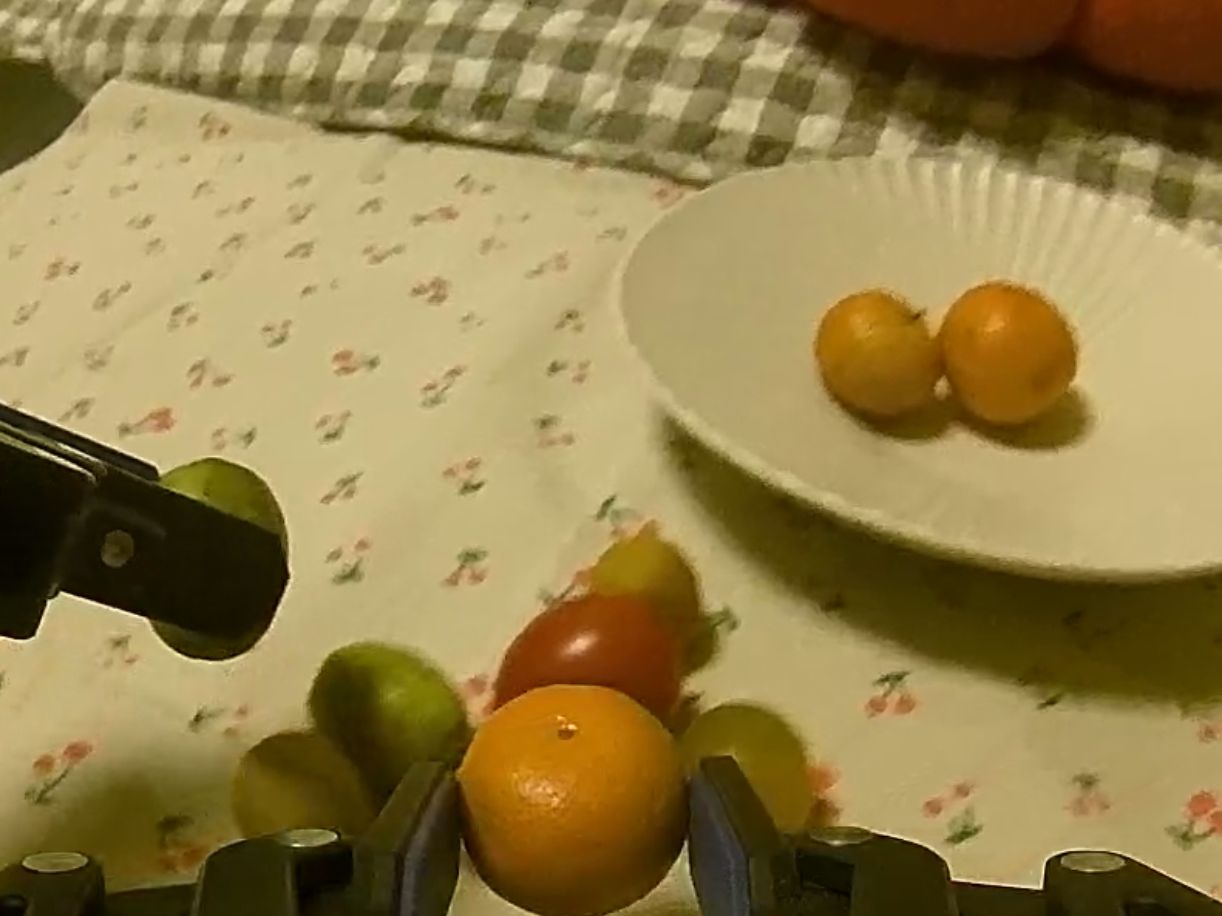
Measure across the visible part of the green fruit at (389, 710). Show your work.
Physical size ≈ 2.5 cm
Opposite edges: (343, 748), (439, 670)
Size in pixels = √((439 − 343)² + (748 − 670)²) = 124 px
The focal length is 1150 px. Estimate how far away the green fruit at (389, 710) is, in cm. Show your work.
Depth = focal length × physical size / size in pixels = 1150 × 2.5 / 124 = 23.2 cm
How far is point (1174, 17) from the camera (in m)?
0.36
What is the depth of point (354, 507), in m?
0.30
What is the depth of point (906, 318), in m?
0.31
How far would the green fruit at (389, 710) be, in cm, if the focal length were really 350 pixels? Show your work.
Depth = focal length × physical size / size in pixels = 350 × 2.5 / 124 = 7.1 cm
